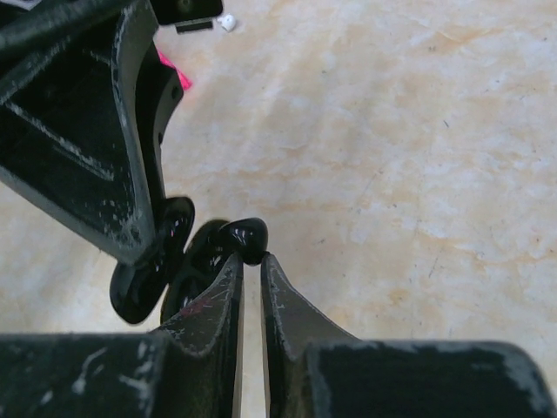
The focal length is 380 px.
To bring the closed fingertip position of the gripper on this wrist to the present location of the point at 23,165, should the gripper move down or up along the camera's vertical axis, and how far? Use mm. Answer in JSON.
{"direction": "up", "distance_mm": 38}

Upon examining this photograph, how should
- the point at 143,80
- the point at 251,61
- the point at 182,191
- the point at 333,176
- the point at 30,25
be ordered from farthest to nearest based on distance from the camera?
the point at 251,61
the point at 182,191
the point at 333,176
the point at 143,80
the point at 30,25

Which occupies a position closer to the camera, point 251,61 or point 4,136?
point 4,136

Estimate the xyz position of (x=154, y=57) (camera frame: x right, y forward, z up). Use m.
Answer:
(-0.067, 0.201, 0.082)

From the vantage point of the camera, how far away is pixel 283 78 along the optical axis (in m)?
0.39

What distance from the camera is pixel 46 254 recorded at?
15.32 inches

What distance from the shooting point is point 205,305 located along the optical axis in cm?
9.3

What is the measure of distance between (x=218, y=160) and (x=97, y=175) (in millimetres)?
236

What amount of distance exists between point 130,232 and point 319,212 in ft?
0.68

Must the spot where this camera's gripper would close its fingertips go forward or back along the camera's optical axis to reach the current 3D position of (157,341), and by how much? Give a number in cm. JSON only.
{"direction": "back", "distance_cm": 11.5}

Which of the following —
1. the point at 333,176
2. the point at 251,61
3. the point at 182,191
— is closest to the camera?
the point at 333,176

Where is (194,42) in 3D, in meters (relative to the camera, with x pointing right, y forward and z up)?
(-0.103, 0.456, 0.204)

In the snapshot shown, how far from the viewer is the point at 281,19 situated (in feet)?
1.40

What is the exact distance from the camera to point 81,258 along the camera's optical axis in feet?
1.23

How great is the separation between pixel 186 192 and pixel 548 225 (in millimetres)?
298

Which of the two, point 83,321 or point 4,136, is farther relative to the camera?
point 83,321

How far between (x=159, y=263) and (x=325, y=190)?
0.679ft

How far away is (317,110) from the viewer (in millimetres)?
363

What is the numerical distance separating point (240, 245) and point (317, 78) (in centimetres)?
27.7

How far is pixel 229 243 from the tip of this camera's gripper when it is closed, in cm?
1.3

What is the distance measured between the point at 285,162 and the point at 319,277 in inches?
4.43

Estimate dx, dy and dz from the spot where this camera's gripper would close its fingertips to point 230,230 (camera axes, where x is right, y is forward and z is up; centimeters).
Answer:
(-1.0, 0.2, 1.3)

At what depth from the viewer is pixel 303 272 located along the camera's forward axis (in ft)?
0.99

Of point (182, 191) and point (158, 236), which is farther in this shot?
point (182, 191)

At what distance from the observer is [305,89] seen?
14.83 inches

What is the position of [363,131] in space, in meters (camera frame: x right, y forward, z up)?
(0.076, 0.339, 0.069)

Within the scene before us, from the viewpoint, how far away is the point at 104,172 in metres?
0.14
